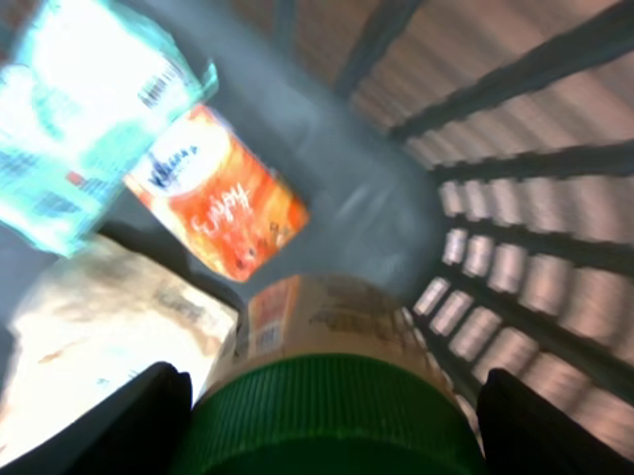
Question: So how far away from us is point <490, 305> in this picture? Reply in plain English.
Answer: I'd estimate 0.171 m.

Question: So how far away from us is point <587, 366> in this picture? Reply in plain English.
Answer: I'd estimate 0.120 m.

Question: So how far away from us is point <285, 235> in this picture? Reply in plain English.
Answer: I'd estimate 0.213 m.

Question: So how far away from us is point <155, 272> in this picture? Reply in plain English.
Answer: I'd estimate 0.219 m.

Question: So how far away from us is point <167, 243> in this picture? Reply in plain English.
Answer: I'd estimate 0.235 m.

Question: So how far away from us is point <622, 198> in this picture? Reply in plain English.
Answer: I'd estimate 0.106 m.

